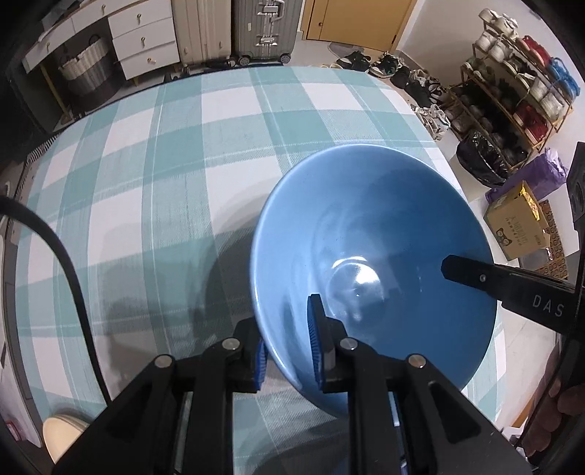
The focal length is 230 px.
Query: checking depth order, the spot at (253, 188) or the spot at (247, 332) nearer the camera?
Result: spot at (247, 332)
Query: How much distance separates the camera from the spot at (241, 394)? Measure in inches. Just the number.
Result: 6.0
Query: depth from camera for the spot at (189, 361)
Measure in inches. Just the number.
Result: 2.7
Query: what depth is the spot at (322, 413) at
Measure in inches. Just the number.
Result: 6.0
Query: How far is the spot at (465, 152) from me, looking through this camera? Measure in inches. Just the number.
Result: 25.1
